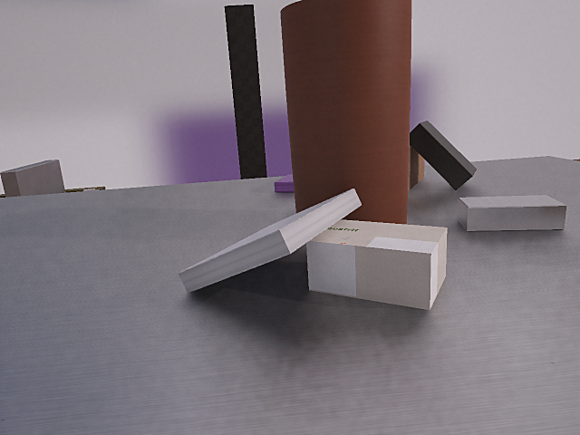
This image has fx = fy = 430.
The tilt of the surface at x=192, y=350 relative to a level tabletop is 0°.
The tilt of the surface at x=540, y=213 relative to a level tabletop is 90°.
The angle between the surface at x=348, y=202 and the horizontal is 65°.
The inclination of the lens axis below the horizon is 15°.
